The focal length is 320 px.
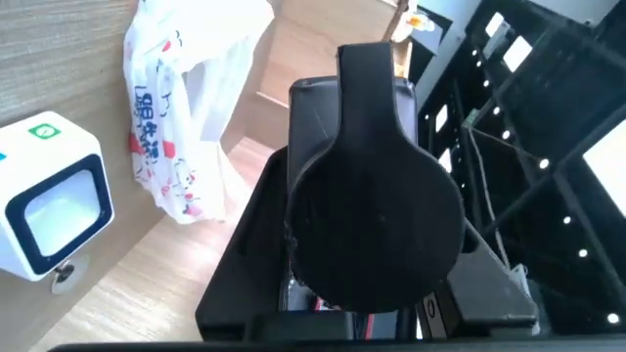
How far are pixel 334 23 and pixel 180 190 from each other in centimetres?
51.7

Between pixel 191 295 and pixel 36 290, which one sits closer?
pixel 36 290

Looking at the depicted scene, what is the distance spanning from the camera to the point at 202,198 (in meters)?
0.457

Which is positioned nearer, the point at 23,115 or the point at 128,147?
the point at 23,115

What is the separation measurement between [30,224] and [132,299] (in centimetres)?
31.0

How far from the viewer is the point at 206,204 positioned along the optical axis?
473 mm

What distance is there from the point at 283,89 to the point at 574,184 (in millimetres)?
3186

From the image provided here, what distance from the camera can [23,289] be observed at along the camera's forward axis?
362 millimetres

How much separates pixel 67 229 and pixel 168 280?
29.7 centimetres

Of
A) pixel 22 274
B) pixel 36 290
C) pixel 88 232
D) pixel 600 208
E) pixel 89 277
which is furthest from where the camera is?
pixel 600 208

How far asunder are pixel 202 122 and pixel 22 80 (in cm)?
27.6

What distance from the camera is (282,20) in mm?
748

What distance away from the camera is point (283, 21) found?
0.748m

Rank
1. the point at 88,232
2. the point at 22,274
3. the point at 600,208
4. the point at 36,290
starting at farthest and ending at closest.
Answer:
the point at 600,208
the point at 36,290
the point at 88,232
the point at 22,274

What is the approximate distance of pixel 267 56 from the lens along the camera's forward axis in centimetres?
78.4

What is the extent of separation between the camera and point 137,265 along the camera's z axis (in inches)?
21.58

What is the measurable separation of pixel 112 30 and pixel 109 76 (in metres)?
0.049

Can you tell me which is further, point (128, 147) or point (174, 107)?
point (128, 147)

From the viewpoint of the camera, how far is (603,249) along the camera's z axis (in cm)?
245.0

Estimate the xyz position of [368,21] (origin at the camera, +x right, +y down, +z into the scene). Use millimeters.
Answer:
(122, -336, 703)

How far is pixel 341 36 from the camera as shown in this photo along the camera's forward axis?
734 millimetres

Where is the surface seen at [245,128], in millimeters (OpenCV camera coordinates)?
(-190, -126, 898)

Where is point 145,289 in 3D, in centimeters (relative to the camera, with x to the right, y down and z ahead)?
(-27.7, 19.3, 52.4)
